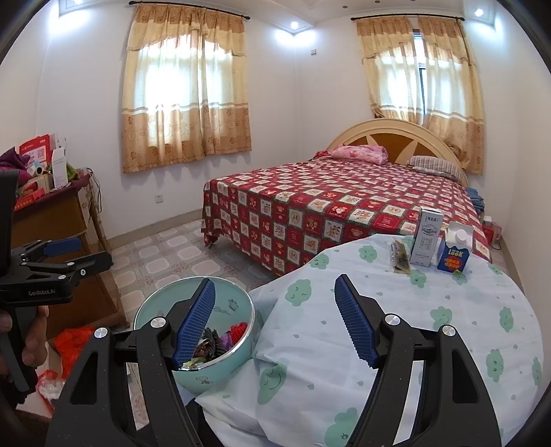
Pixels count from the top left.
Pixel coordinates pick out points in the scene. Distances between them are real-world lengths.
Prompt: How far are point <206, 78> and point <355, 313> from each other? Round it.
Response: 8 ft

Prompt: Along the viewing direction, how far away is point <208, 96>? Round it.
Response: 6 ft

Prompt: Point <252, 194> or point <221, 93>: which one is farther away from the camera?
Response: point <221, 93>

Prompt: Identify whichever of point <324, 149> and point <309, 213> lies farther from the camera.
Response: point <324, 149>

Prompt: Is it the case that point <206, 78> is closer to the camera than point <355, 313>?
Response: no

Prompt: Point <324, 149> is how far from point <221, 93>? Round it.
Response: 5 ft

